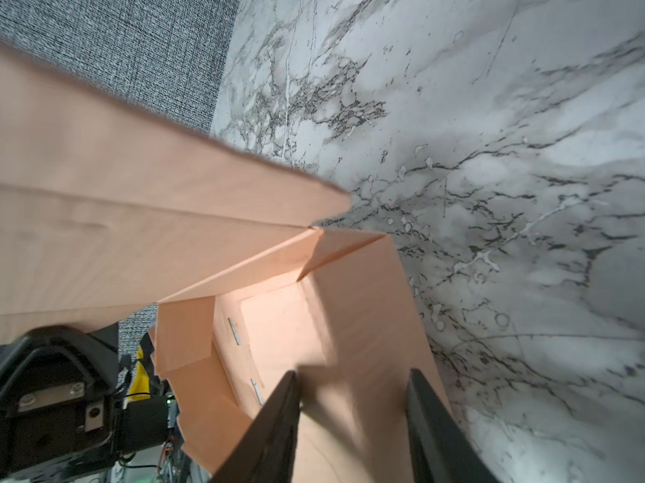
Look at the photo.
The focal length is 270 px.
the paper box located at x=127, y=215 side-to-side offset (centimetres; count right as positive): -4
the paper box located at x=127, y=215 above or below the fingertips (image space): above
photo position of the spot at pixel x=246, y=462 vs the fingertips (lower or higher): lower
